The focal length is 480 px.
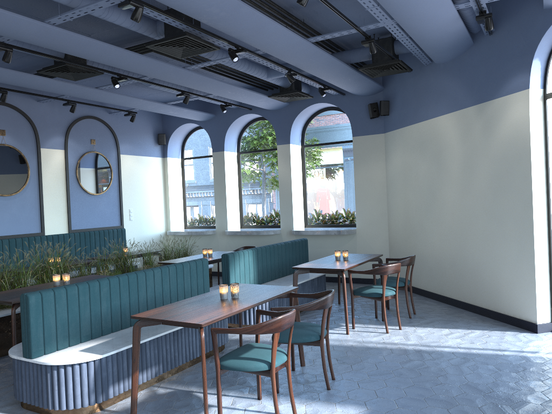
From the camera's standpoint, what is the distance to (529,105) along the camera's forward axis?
523 centimetres

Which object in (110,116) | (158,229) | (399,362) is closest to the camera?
(399,362)

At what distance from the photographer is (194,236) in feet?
35.0

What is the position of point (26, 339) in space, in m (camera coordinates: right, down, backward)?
(-1.91, 1.02, -3.67)

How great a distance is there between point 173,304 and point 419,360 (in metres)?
2.38

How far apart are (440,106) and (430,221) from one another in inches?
66.6

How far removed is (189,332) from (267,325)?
1.61 meters

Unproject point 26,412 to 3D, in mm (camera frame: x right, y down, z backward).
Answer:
(-1966, 1618, -3762)

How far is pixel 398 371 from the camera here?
4.29 m

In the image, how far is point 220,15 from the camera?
4.60 metres

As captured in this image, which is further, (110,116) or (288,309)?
(110,116)

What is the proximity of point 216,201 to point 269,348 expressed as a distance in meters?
6.95

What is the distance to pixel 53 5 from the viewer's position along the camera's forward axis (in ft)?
17.7

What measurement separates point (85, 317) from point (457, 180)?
4.92m

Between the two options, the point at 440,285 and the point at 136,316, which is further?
the point at 440,285

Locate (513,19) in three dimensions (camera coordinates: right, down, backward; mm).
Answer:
(2675, -2116, -5386)

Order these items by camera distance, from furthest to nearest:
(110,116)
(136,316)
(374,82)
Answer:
(110,116), (374,82), (136,316)

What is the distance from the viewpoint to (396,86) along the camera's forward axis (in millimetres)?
7941

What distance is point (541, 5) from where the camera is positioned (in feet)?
16.4

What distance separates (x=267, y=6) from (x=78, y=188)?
541 centimetres

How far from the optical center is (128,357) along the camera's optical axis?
3.94m

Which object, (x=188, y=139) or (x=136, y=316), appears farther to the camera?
(x=188, y=139)

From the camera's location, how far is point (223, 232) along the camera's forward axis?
33.6ft
